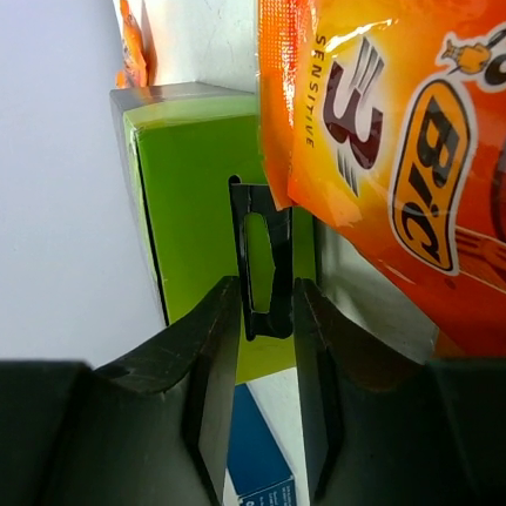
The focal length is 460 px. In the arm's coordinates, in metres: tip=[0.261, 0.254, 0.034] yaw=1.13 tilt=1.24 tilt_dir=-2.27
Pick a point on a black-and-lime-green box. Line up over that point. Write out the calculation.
Black-and-lime-green box: at (188, 135)
Where the gripper would land: (278, 275)
Offset right in the image ≈ -0.024 m
Offset up in the image ≈ 0.042 m
Image right, in the arm's axes = (cos(yaw), sin(yaw)) = (cos(1.13), sin(1.13)) = (0.427, 0.904)
Image up, in the arm's axes = (-sin(yaw), cos(yaw)) = (-0.904, 0.427)
Move = offset right * image right + offset up * image up = -0.024 * (0.427, 0.904) + 0.042 * (-0.904, 0.427) = (-0.048, -0.004) m
New position = tip + move = (0.261, 0.254) + (-0.048, -0.004) = (0.213, 0.250) m
Length of the move = sqrt((-0.048)^2 + (-0.004)^2) = 0.048 m
Lined up to begin with (within 0.02 m)? 0.048 >= 0.02, so no
